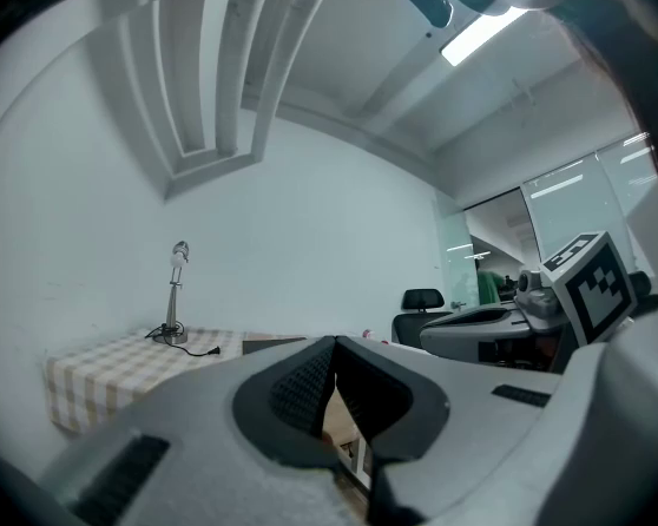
Which is closer to the camera if you compare pixel (333, 86) and pixel (377, 363)? Tell me briefly. The closer one is pixel (377, 363).
what depth is pixel (323, 109) at
Give it in millimeters. Tell me briefly. It's about 1673 mm away.
Camera distance of pixel (245, 197) in millimeters? Tell me briefly. 1036 mm, roughly.
How far is pixel (377, 363) to pixel (245, 197) in millimeters? Tell me briefly. Best guess: 1206 mm.
Pixel (343, 251) — depth in millimeters? Tell me briefly. That's 1288 mm.
how far is pixel (343, 251) from pixel (479, 339) in real life
Give it in millimeters. Tell me briefly. Best guess: 1183 mm.
What's the distance from my viewpoint to pixel (479, 339) in millimeters? Tell me briefly. Its depth is about 114 mm.
Next, the distance between pixel (323, 109) and pixel (333, 86). Give it in millimeters. Tell me briefly. I get 355 mm.
